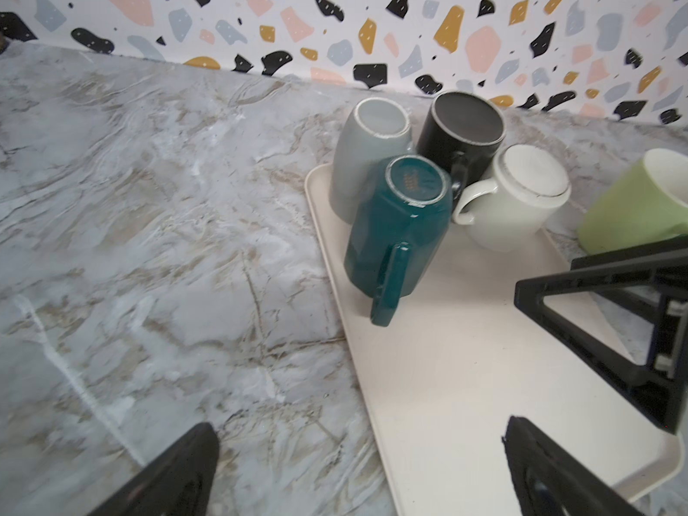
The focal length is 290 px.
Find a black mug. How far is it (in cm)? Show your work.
Position in the image: (460, 130)
Edge pixels: (421, 129), (489, 165)
Apparent size = sqrt((489 - 421)^2 + (165 - 129)^2) = 77 px
Physical size ≈ 7.5 cm
Depth = focal length * physical size / apparent size = 290 * 7.5 / 77 = 28.2 cm
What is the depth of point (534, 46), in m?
0.45
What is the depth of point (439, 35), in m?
0.43
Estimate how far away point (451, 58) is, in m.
0.46
